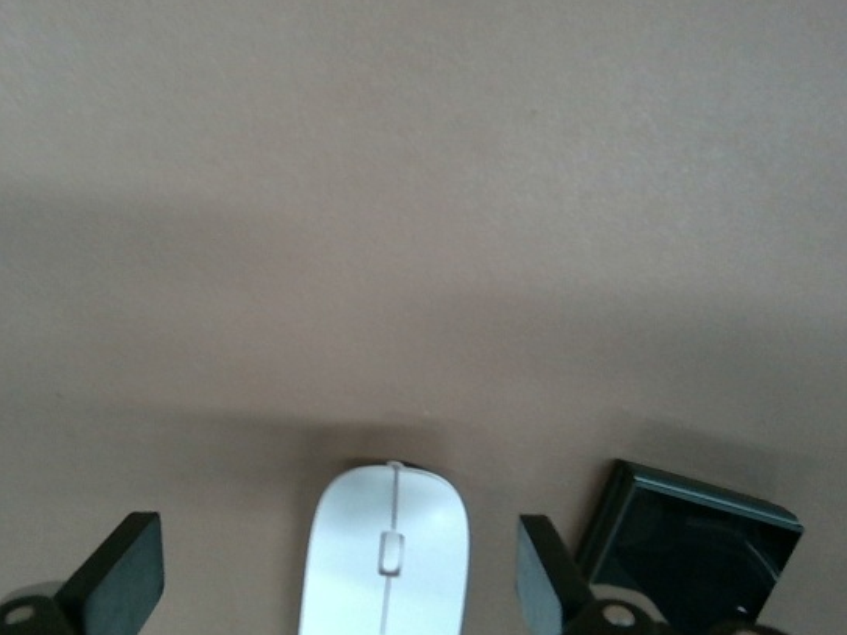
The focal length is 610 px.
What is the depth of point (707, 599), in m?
0.214
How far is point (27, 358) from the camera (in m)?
0.202
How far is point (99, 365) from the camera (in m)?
0.204
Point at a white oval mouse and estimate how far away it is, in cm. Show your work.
Location: (389, 553)
Endpoints: (306, 573), (466, 589)
Size in pixels = sqrt((466 - 306)**2 + (589 - 573)**2) = 161 px
True size ~ 5.3 cm
Depth = focal length * true size / size in pixels = 610 * 5.3 / 161 = 20.1 cm
